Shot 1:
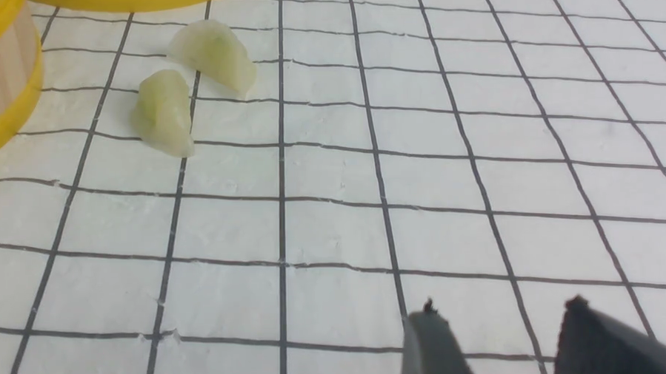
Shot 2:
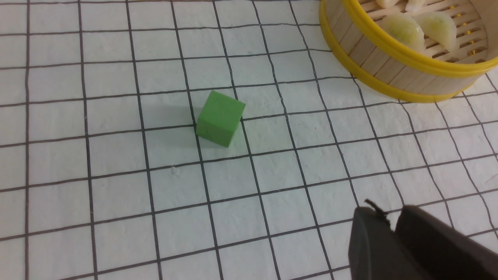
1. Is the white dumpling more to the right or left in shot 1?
left
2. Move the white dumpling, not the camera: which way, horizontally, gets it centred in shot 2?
left
